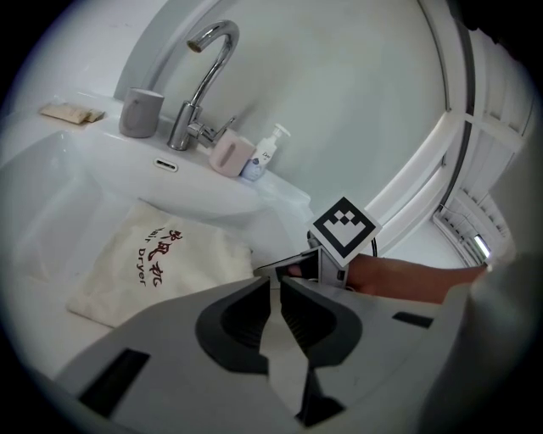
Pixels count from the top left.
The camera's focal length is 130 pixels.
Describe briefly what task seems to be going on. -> Handling items at a bathroom sink
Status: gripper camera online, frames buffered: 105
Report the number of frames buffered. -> 105 frames
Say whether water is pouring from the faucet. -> No, it isn't
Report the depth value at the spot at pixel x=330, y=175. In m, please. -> 0.664 meters, roughly.
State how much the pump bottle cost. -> Can't tell from the photo
